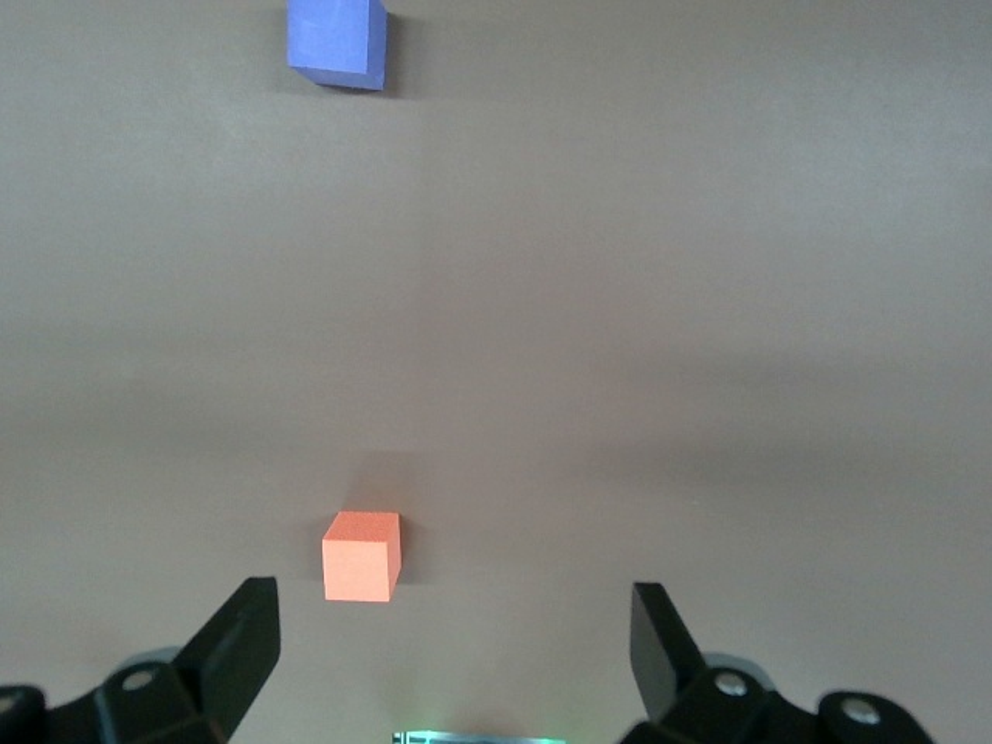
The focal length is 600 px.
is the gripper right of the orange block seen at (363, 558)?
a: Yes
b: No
a
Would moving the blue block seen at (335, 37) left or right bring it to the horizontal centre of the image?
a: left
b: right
b
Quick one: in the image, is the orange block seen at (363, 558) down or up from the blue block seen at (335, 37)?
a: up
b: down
b
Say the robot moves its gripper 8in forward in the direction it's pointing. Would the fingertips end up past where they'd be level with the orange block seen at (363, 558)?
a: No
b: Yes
a
